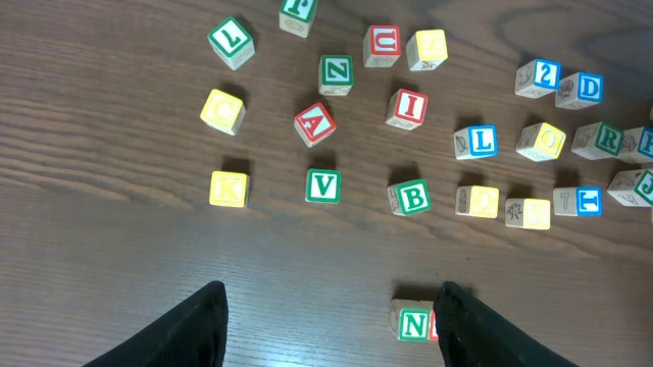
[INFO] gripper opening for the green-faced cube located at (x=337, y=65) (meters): 0.03
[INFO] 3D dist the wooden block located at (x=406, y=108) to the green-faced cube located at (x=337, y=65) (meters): 0.08
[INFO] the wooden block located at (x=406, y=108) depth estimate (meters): 0.32
